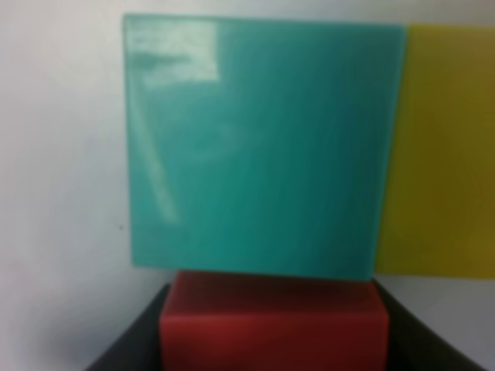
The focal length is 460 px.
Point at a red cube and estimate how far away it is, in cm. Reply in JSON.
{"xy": [272, 320], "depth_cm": 8.5}
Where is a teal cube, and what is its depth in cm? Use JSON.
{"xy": [263, 148], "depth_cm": 7.4}
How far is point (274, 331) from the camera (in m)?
0.085
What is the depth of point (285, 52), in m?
0.070
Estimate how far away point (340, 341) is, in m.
0.086
